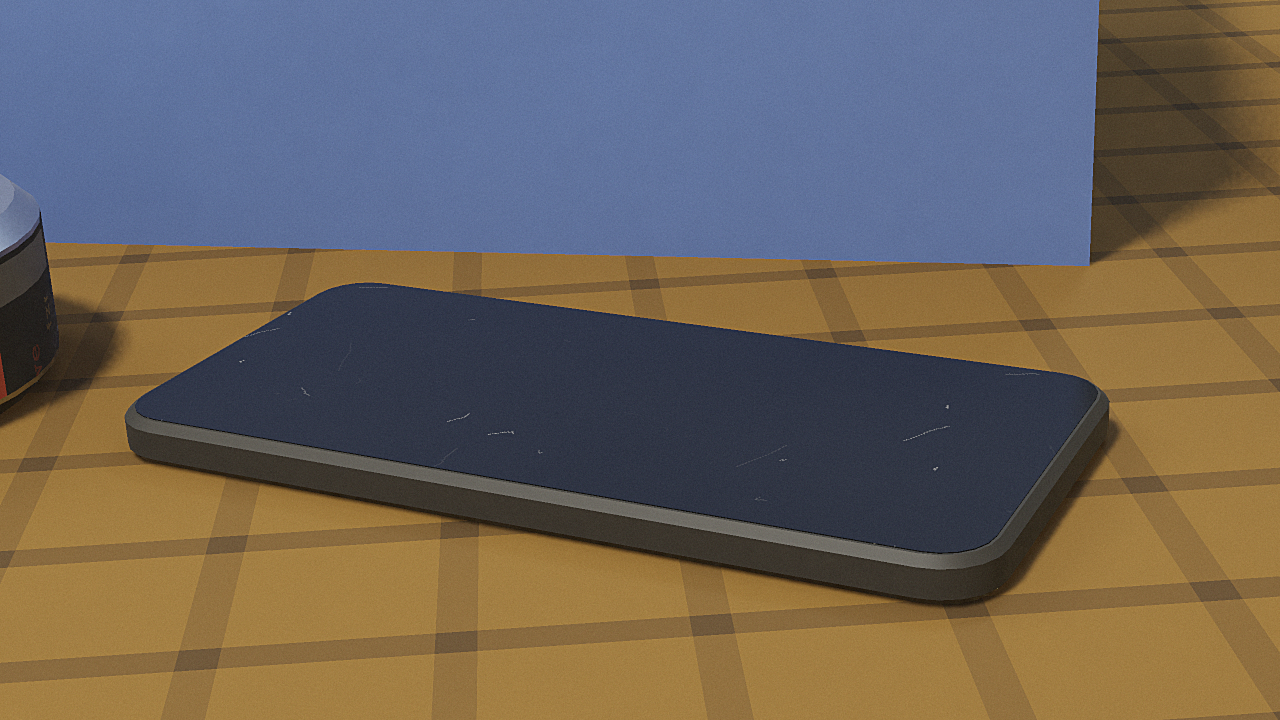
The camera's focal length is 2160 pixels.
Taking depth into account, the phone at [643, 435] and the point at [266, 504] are 6.3 cm apart.
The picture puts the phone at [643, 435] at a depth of 35.5 cm.
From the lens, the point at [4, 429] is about 39.0 cm away.
